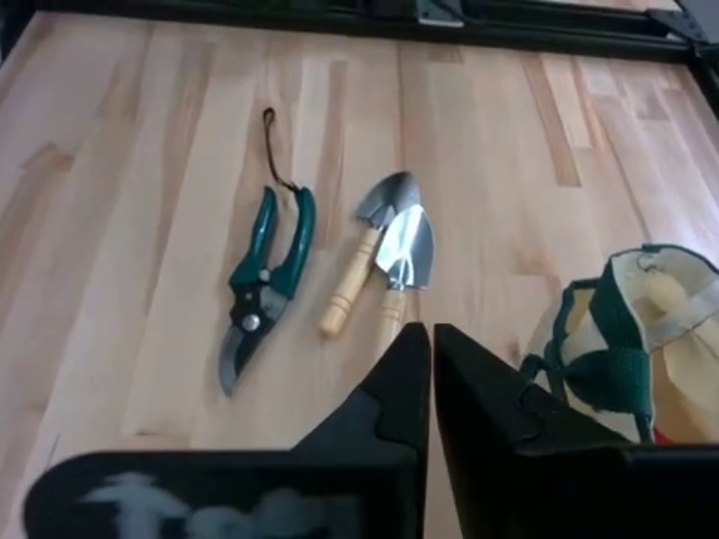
Give me the depth of the point at (571, 159). Use a full sentence. -> The image puts the point at (571, 159) at a depth of 45cm.
dist the point at (216, 253) to the point at (298, 413)? Use a full sentence. -> The direct distance between the point at (216, 253) and the point at (298, 413) works out to 14cm.
Estimate the distance from the camera to the point at (75, 285). Use a full sentence. -> Looking through the camera, the point at (75, 285) is about 36cm away.
How distant is the point at (571, 159) from the point at (414, 38)? Use a full sentence. -> Going straight from the point at (414, 38) to the point at (571, 159) covers 22cm.
Less than 100cm between the lens and the point at (414, 38)? True or false? -> True
Camera-to-point at (216, 253) range? Use a full sentence. -> The distance between the camera and the point at (216, 253) comes out to 38cm.
